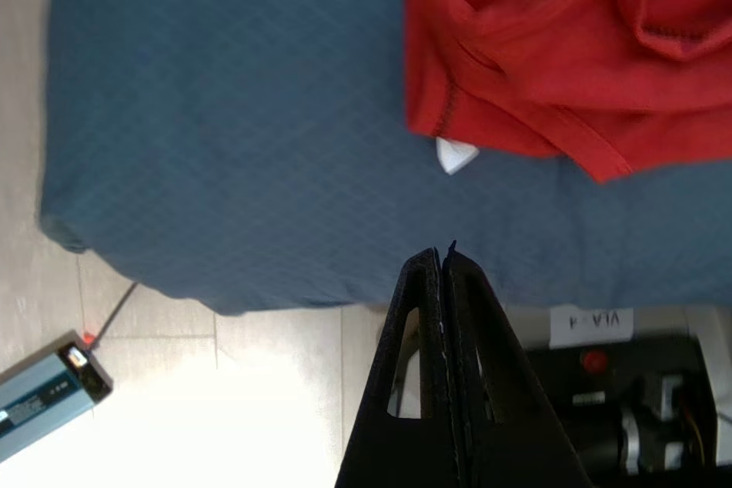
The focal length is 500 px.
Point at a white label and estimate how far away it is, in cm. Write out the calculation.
Location: (578, 325)
Endpoints: (550, 326), (633, 326)
Size in pixels = 633 - 550 = 83 px
Actual size ≈ 9.9 cm
Distance = focal length * actual size / size in pixels = 500 * 9.9 / 83 = 59.6 cm
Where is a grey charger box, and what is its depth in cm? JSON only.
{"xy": [51, 387], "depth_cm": 78.8}
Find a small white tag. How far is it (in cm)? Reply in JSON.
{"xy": [455, 152], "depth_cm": 20.4}
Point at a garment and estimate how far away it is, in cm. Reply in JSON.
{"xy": [633, 85], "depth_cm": 17.7}
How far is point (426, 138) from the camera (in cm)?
20.7
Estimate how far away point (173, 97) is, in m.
0.199
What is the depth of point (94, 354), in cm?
79.3
